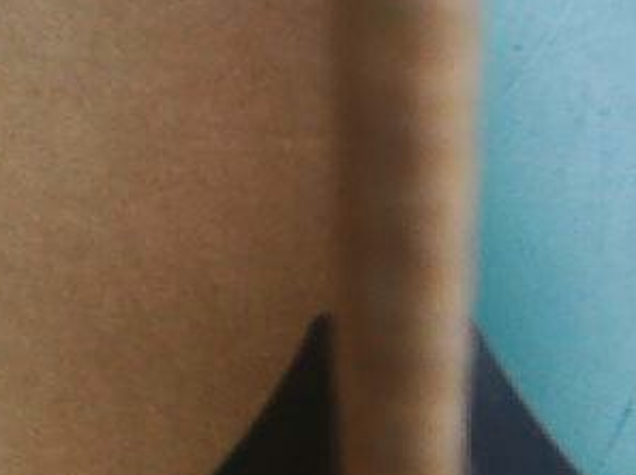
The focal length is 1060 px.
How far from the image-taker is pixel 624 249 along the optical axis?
29.9 cm

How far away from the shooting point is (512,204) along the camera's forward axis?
0.30 metres

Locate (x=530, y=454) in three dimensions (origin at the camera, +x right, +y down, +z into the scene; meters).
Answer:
(0.018, 0.018, 0.092)

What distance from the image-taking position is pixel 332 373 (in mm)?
105

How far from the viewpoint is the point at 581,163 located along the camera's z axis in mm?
300

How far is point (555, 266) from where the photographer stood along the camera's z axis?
30.1cm

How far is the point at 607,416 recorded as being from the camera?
0.30 metres

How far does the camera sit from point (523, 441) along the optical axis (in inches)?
3.69

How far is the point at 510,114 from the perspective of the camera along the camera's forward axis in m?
0.30

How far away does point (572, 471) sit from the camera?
87 millimetres
